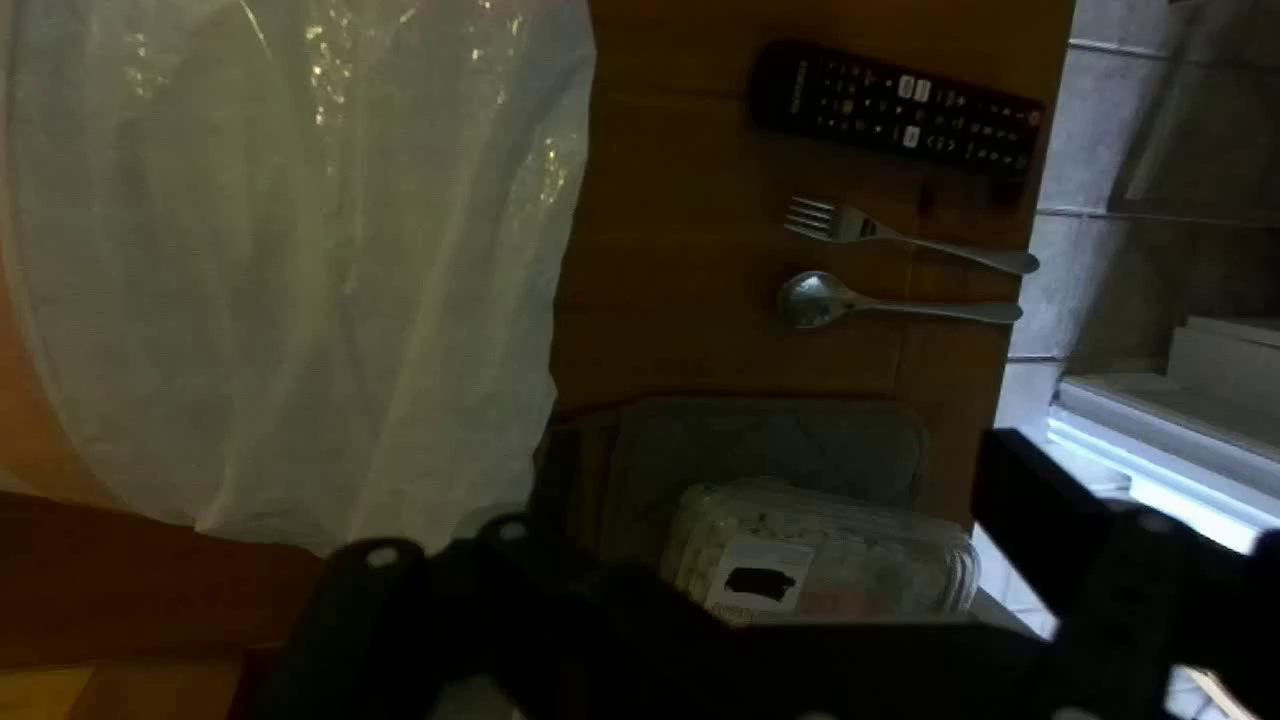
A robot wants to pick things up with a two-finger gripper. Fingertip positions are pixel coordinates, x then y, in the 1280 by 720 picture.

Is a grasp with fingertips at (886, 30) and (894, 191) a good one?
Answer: Yes

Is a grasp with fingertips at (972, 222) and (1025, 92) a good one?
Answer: No

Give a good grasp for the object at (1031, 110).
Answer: [[883, 177], [914, 55]]

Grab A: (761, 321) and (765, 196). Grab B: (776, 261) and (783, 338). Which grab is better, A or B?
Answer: B

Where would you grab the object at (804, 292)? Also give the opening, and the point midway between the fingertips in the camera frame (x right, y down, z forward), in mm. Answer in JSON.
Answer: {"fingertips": [[772, 264], [849, 325]], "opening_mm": 64, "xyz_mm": [97, -40, 426]}

